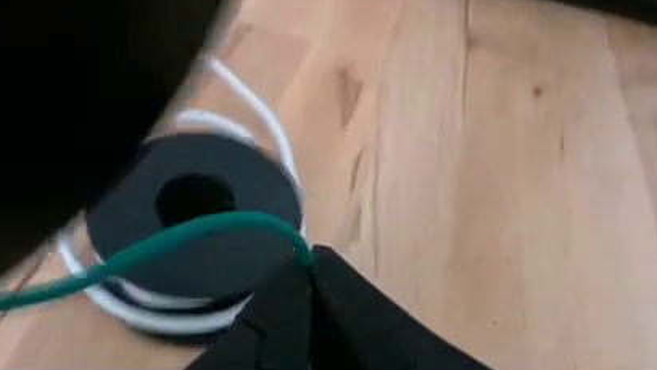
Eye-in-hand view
the spot at 311,287 compared to the spot at 78,246, nearer - The spot at 311,287.
the spot at 293,353 camera depth - 6.4 centimeters.
closest to lens, the spot at 250,234 or the spot at 363,232 - The spot at 250,234.
range to the spot at 498,359 - 18.5 centimeters.
